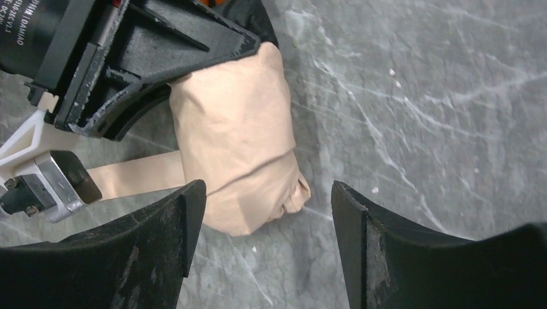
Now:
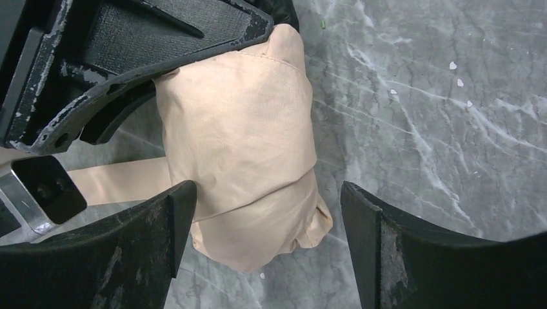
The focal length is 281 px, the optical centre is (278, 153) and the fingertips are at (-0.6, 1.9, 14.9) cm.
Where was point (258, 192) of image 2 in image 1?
[254, 164]
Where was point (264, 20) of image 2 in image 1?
[253, 39]
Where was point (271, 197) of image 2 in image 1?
[264, 169]
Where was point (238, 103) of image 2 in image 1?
[237, 97]
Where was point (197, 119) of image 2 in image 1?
[206, 110]
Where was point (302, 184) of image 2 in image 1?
[287, 159]
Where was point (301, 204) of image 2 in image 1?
[287, 175]
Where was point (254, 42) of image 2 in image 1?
[247, 54]
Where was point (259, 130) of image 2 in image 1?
[254, 117]
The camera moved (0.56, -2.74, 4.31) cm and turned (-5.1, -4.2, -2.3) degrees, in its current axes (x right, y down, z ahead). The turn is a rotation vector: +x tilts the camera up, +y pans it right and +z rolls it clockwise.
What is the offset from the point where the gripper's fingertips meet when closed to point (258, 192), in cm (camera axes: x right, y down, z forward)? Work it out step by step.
Same point in image 1: (254, 164)
Lens distortion: small
With the camera's turn undone = (254, 164) rotated by (5.1, 4.2, 2.3) degrees = (275, 138)
Disparity in y = 138 - 192 = -54 px
Pixels from centre = 138 - 153 = -15 px
Depth = (focal length · move down - pixels from centre · move ahead) / disparity = (281 · (-2.74) - (-15) · 4.31) / (-54) = (-769.94 - (-64.65)) / (-54) = -705.29 / (-54) = 13.1 cm
Right of the camera = (x - centre x) · depth / focal length = (258 - 278) · 13.1 / 281 = -0.9 cm
Down from the camera = (y - centre y) · depth / focal length = (192 - 153) · 13.1 / 281 = 1.8 cm
Offset = (right, down, depth) - fingertips = (-0.9, 1.8, 13.1) - (-0.6, 1.9, 14.9) = (-0.3, -0.1, -1.8) cm
Between the fingers? maybe
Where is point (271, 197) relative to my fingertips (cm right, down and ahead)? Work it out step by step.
Same point in image 1: (264, 169)
Lens distortion: small
With the camera's turn undone = (264, 169) rotated by (5.1, 4.2, 2.3) degrees = (284, 144)
Disparity in y = 144 - 197 = -53 px
Pixels from centre = 144 - 153 = -9 px
Depth = (focal length · move down - pixels from centre · move ahead) / disparity = (281 · (-2.74) - (-9) · 4.31) / (-53) = (-769.94 - (-38.79)) / (-53) = -731.15 / (-53) = 13.8 cm
Right of the camera = (x - centre x) · depth / focal length = (271 - 278) · 13.8 / 281 = -0.3 cm
Down from the camera = (y - centre y) · depth / focal length = (197 - 153) · 13.8 / 281 = 2.2 cm
Offset = (right, down, depth) - fingertips = (-0.3, 2.2, 13.8) - (-0.6, 1.9, 14.9) = (0.3, 0.3, -1.1) cm
Between the fingers? yes
